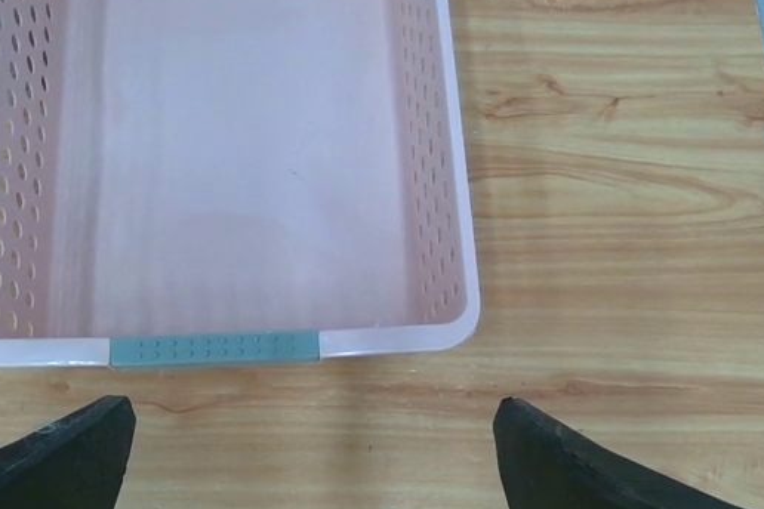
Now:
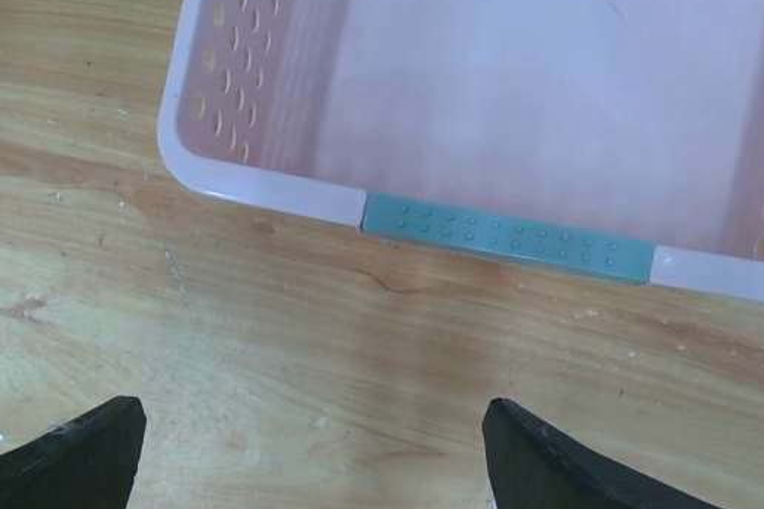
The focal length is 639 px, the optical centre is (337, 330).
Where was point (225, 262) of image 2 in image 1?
[31, 421]
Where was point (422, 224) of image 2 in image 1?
[155, 352]
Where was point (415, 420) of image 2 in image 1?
out of view
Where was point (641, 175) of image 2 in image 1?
[343, 284]
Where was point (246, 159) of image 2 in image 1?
[31, 334]
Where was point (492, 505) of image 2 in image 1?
out of view
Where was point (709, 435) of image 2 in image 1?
[442, 462]
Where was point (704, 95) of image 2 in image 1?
[371, 221]
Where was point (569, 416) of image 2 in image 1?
[336, 476]
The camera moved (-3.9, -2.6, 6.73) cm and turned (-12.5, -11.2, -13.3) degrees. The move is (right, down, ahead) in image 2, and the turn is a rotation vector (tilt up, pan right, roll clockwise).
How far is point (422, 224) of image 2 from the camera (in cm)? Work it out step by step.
Same point in image 1: (155, 352)
Lens distortion: small
Without the rotation = (155, 352) rotated by (12.5, 11.2, 13.3) degrees = (297, 186)
Parallax in x = 297 - 422 = -125 px
Pixels from centre = 297 - 337 = -40 px
Depth = (focal length * move right - pixels from centre * move ahead) / parallax = (639 * (-3.9) - (-40) * 6.73) / (-125) = (-2492.1 - (-269.2)) / (-125) = -2222.9 / (-125) = 17.8 cm
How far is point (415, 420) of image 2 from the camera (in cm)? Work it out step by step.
Same point in image 1: out of view, so can't triangulate
Depth by eye ~ 25.8 cm
